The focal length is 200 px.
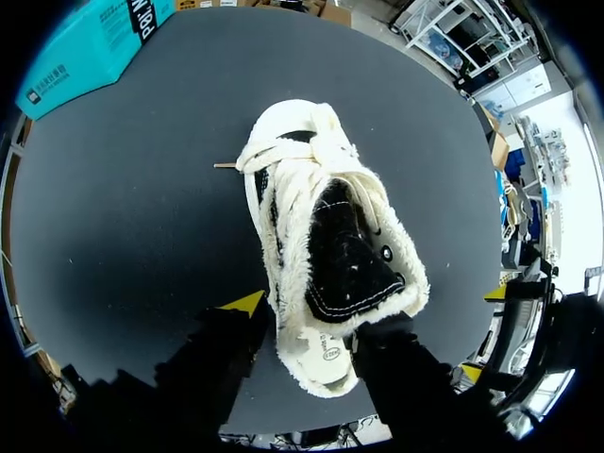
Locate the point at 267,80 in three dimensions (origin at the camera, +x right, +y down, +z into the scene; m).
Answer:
(-0.042, -0.163, 0.187)

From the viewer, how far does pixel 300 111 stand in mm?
133

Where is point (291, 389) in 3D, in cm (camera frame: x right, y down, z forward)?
(-1.4, 18.3, 16.0)

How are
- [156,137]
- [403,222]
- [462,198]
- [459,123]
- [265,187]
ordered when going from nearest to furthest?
[265,187], [156,137], [403,222], [462,198], [459,123]

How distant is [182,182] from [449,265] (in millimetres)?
354

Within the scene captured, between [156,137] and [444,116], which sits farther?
[444,116]

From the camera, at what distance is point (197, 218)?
15.6 cm

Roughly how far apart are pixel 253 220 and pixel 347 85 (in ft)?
0.70

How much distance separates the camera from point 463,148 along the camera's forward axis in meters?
0.29

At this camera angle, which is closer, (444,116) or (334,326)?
(334,326)

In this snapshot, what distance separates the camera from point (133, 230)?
136 mm

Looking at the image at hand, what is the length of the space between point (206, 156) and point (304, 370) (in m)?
0.20

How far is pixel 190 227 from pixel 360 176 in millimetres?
141

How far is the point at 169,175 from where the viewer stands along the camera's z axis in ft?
0.50

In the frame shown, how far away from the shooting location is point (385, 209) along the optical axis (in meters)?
0.10

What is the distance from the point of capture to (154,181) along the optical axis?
0.15 metres

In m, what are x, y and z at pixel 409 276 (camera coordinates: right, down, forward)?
(0.055, 0.028, 0.091)

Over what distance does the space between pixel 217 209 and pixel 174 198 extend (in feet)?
0.14

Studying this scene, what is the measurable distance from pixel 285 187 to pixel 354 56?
11.77 inches

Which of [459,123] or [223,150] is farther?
[459,123]

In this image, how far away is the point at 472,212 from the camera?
10.73 inches

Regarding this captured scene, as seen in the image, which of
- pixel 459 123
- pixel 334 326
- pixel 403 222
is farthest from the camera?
pixel 459 123

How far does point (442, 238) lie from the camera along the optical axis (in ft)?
0.77
